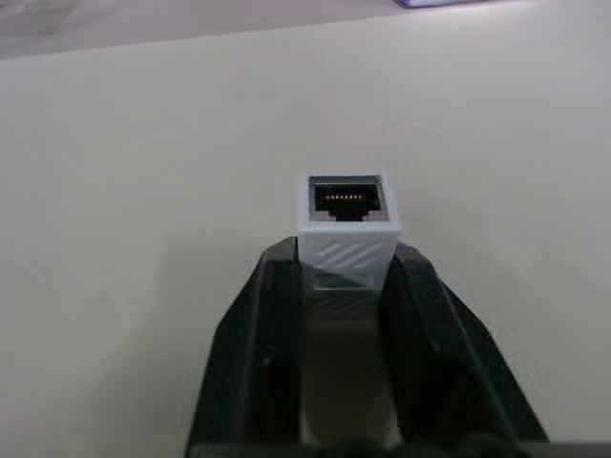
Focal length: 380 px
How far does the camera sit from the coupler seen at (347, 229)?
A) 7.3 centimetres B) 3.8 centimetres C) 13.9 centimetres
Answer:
A
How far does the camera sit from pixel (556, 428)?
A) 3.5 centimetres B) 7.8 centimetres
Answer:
B
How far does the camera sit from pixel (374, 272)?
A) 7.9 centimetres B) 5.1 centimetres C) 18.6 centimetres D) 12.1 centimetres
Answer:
A
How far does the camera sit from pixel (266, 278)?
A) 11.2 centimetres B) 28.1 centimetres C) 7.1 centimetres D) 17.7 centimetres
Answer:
C
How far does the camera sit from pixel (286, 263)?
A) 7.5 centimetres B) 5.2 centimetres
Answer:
A
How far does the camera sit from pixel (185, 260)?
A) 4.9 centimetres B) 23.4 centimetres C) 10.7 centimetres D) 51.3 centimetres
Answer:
C
